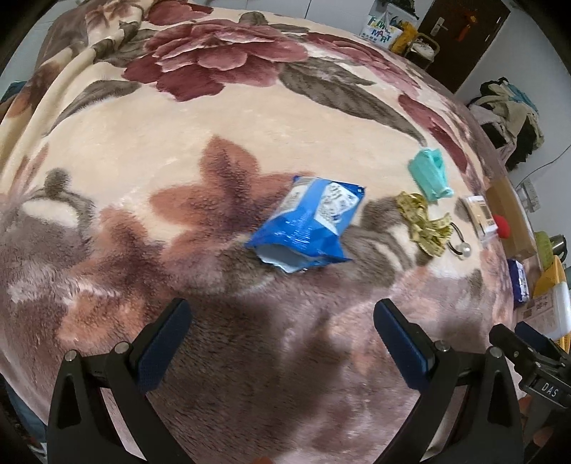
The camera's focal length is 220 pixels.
**Question:** Determine whether the point at (286, 399) is positioned at a distance of less than 9 cm from the camera.
**Answer:** No.

**Question:** Tell me the distance from the viewpoint to the point at (427, 117).
**Answer:** Approximately 37.8 cm.

**Question:** If you stretched a string from the point at (222, 329) straight to the point at (286, 399), how long would it be?
**Answer:** Approximately 7.5 cm.

**Question:** Quick one: depth of the point at (285, 302)?
**Answer:** Approximately 17.2 cm.

**Question:** Identify the one closer to the camera: the point at (443, 208) or the point at (222, 329).
**Answer:** The point at (222, 329).

**Question:** I'd like the distance from the camera to the point at (332, 352).
**Answer:** Approximately 16.9 cm.

